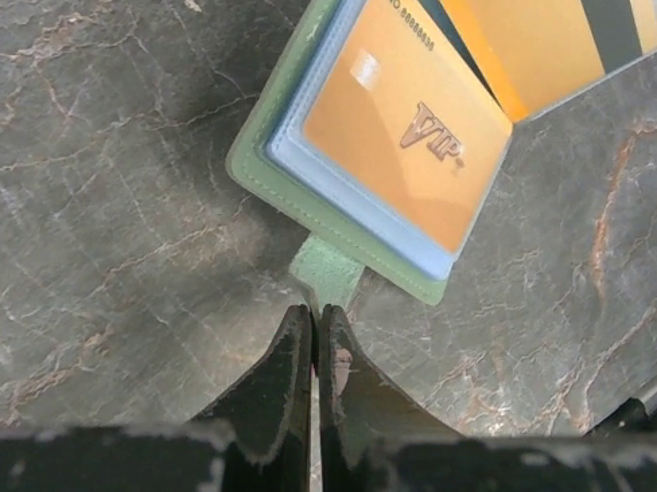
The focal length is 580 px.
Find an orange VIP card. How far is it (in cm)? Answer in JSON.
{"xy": [408, 124], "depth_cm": 17.2}
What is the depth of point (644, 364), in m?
0.280
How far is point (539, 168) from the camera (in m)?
0.247
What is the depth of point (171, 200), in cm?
18.3
